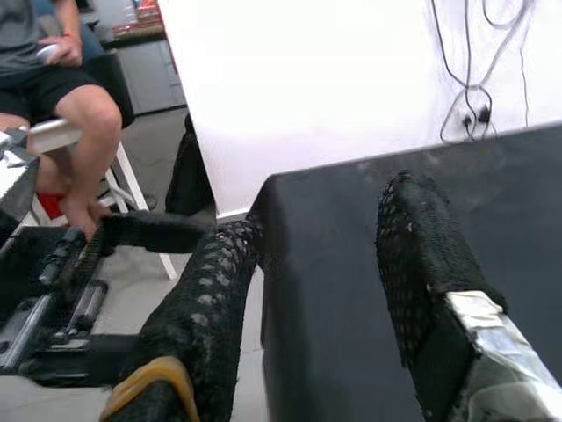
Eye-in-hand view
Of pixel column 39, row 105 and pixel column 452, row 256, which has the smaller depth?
pixel column 452, row 256
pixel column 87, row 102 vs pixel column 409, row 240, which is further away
pixel column 87, row 102
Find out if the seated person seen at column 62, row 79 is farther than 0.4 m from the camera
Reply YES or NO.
YES
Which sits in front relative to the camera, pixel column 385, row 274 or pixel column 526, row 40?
pixel column 385, row 274
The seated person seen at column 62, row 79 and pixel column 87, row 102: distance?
0.105 m
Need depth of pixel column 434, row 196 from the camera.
0.079 m
